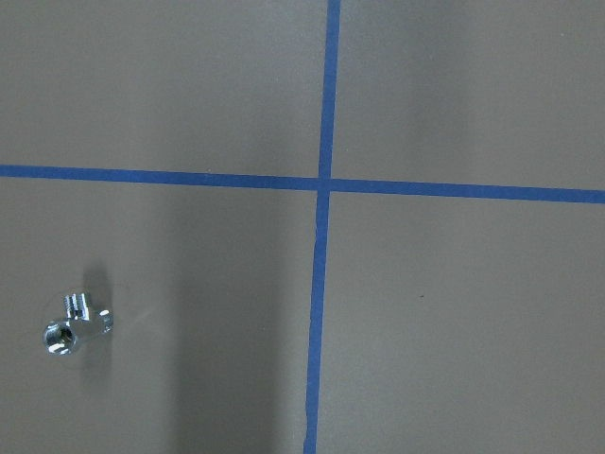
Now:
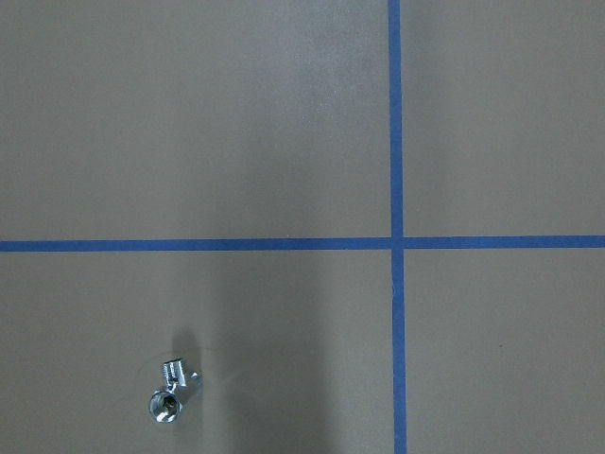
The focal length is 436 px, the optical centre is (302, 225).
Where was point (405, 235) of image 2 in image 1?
[332, 176]
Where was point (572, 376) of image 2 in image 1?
[492, 331]
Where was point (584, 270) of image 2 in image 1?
[513, 223]
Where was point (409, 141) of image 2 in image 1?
[344, 77]
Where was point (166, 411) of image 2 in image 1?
[62, 344]
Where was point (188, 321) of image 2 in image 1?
[101, 255]
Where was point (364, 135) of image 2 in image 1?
[297, 68]
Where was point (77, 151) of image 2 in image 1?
out of view
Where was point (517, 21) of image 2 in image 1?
out of view
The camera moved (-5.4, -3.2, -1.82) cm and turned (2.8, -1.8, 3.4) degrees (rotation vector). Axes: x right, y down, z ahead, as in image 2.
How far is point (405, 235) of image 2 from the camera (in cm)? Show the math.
Same point in image 1: (332, 176)
Lens distortion: small
With the camera's turn undone = (332, 176) rotated by (-2.8, 1.8, -3.4) degrees = (343, 195)
Shift in x = 343 − 405 = -62 px
Pixels from centre = 343 − 302 = 41 px
Depth = (focal length × move right − pixels from centre × move ahead) / shift = (436 × (-5.4) − 41 × (-1.82)) / (-62) = (-2354.4 − (-74.62)) / (-62) = -2279.78 / (-62) = 36.8 cm
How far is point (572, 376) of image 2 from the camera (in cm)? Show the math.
Same point in image 1: (492, 331)
Lens distortion: small
With the camera's turn undone = (492, 331) rotated by (-2.8, 1.8, -3.4) degrees = (518, 343)
Shift in x = 518 − 572 = -54 px
Pixels from centre = 518 − 302 = 216 px
Depth = (focal length × move right − pixels from centre × move ahead) / shift = (436 × (-5.4) − 216 × (-1.82)) / (-54) = (-2354.4 − (-393.12)) / (-54) = -1961.28 / (-54) = 36.3 cm
